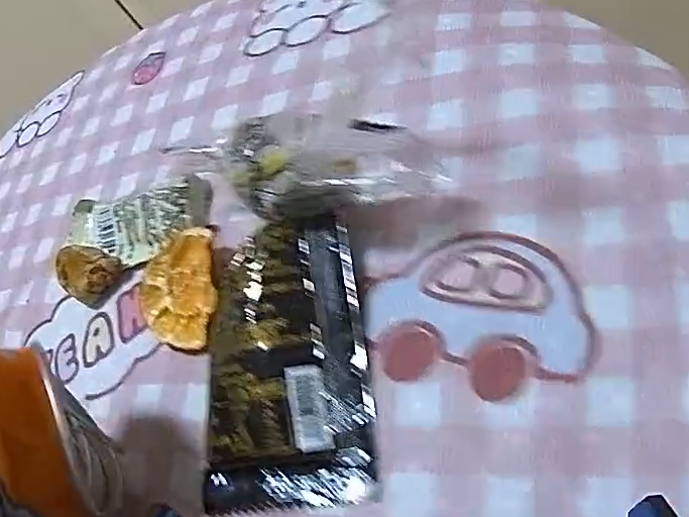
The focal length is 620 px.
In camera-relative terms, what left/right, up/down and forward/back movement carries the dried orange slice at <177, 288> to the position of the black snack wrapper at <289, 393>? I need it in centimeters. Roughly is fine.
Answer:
Right: 5 cm, down: 3 cm and back: 3 cm
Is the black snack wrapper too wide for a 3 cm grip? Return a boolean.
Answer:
True
